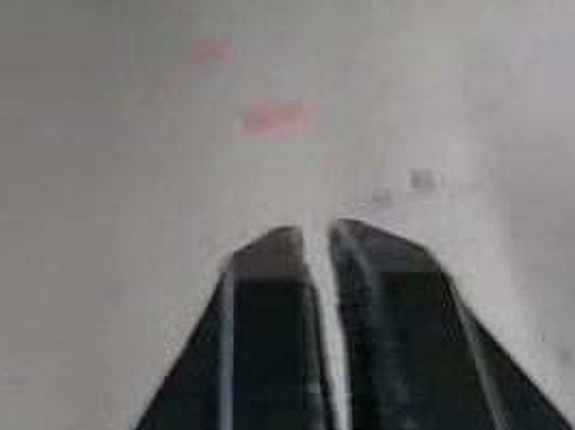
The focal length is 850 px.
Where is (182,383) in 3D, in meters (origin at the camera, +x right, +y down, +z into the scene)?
(-0.009, 0.014, 0.070)

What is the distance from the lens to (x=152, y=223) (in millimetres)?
158

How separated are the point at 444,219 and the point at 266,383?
0.292ft

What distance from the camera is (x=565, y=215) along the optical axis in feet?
0.488

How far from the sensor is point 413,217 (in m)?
0.152

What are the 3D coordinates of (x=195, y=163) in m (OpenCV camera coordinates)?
(-0.018, -0.010, 0.160)

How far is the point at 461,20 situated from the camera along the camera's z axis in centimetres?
16.1

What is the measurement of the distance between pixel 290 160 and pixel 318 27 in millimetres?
28

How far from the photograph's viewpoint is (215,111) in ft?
0.534

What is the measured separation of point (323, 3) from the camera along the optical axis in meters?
0.166

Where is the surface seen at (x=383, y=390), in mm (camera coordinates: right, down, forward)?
(8, 14, 69)

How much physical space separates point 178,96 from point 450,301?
10.0cm

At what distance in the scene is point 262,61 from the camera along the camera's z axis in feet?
0.540

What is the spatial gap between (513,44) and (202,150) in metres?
0.062

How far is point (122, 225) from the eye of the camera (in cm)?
15.9

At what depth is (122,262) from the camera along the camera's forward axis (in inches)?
6.19
